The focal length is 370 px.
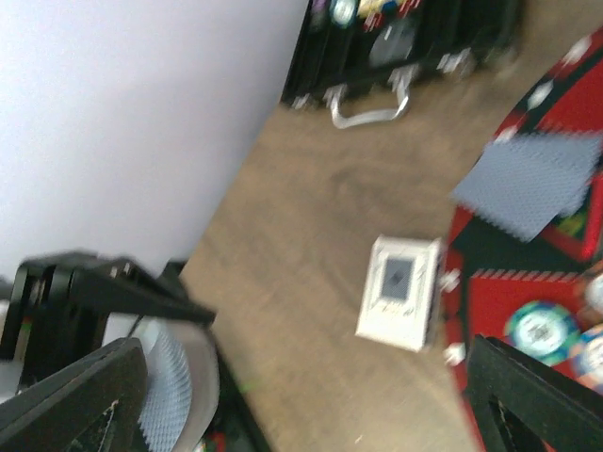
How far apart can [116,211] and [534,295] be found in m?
0.580

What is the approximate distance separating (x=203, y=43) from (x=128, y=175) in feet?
0.766

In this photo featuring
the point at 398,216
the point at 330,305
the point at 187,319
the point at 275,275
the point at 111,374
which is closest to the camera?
the point at 111,374

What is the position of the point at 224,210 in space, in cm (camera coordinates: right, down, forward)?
(-12.3, -2.5, 60.6)

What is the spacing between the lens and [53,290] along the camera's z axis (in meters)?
0.187

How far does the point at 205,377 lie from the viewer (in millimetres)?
184

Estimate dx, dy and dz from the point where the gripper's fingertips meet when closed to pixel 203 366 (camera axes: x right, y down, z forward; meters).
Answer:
(-0.050, 0.036, 0.088)

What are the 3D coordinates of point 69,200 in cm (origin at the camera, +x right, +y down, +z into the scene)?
(-34.8, -3.9, 55.1)

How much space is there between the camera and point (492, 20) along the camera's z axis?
342mm

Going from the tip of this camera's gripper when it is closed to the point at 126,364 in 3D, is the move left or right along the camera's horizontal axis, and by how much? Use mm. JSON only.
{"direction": "left", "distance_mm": 42}

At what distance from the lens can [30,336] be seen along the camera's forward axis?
18.6cm

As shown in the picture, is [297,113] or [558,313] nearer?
[558,313]

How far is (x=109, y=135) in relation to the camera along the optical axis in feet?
1.769

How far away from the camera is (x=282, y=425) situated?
39.7 cm

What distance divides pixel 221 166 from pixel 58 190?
0.832 feet

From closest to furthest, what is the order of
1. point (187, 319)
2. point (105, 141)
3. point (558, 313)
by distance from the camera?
1. point (187, 319)
2. point (558, 313)
3. point (105, 141)

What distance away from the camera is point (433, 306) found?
316 millimetres

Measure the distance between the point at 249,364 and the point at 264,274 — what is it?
0.115 m

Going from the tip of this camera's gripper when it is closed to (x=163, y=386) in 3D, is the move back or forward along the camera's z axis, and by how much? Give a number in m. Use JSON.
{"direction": "forward", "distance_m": 0.102}

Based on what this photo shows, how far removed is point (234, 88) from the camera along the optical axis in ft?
1.978

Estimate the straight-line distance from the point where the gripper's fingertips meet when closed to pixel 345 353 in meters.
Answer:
0.292

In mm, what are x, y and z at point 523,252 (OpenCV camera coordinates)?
(173, 21, 281)

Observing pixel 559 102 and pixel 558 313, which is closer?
pixel 558 313

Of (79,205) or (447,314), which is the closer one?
(447,314)

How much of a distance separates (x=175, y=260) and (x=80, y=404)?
661 mm

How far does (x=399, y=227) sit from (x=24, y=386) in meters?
0.312

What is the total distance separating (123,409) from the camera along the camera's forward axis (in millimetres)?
84
